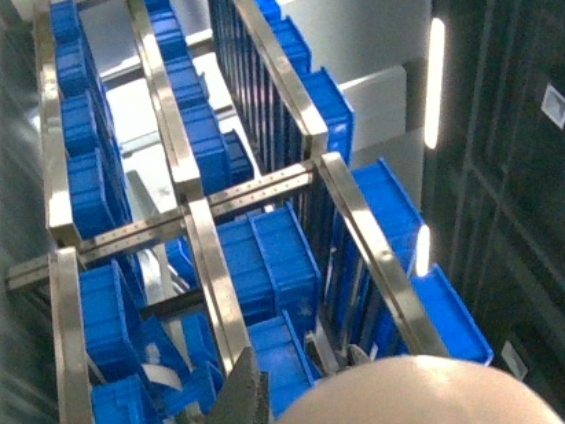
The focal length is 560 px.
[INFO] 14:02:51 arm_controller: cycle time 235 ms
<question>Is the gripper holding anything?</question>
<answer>No, it doesn't appear to be holding anything that can be seen in this view.</answer>
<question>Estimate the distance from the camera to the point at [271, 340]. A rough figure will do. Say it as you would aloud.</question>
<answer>one hundred seventy-eight centimetres</answer>
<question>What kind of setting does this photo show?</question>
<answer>It shows an indoor storage area with metal racking filled with plastic bins, seen at a tilted angle.</answer>
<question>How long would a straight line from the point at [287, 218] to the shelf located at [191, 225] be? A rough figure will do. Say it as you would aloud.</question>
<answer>thirty-seven centimetres</answer>
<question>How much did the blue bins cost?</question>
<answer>I can't tell what the blue bins cost from a photo.</answer>
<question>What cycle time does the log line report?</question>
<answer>235 ms</answer>
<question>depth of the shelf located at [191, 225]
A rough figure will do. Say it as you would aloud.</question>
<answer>two hundred twelve centimetres</answer>
